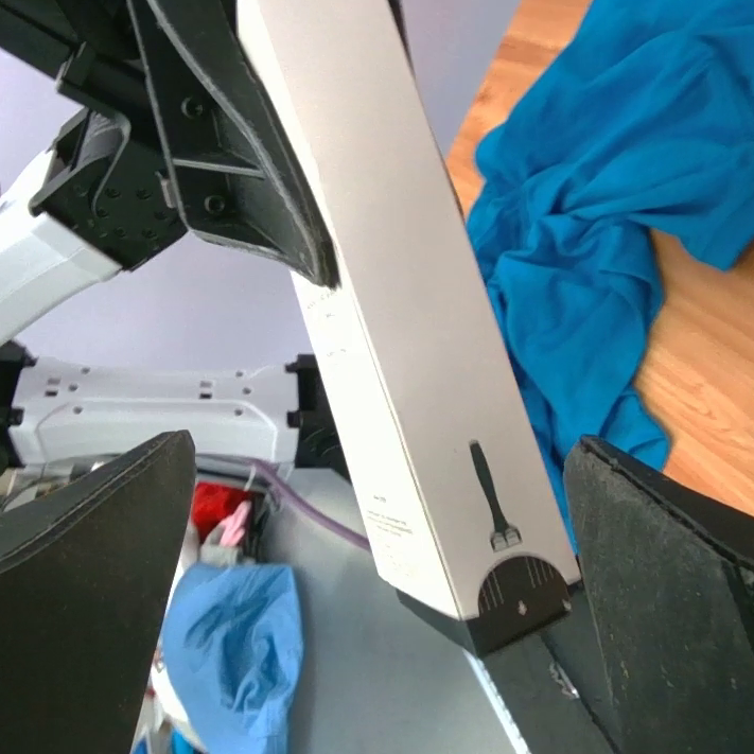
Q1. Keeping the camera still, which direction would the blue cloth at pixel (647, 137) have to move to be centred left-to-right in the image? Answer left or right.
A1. Left.

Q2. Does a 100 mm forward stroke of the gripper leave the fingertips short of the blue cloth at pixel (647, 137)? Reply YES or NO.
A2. YES.

